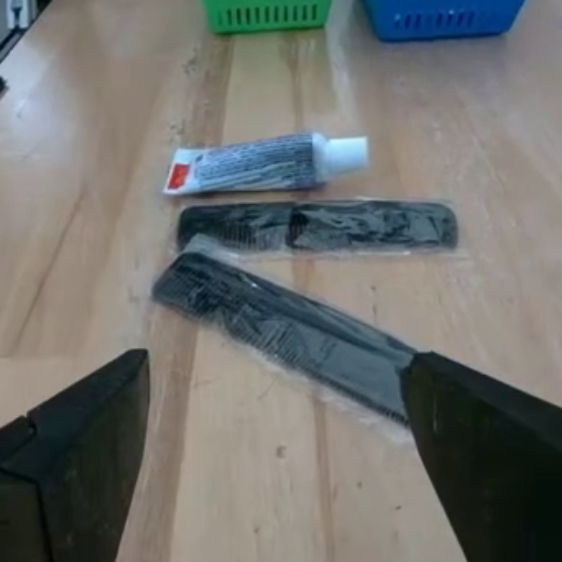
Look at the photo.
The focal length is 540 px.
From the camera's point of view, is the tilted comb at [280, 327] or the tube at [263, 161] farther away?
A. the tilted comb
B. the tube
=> B
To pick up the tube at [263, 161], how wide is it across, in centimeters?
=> 2.4 centimeters
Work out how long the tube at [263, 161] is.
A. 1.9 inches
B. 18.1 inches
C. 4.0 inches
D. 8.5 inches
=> C
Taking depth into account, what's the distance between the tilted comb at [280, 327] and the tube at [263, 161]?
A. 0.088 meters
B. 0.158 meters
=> A
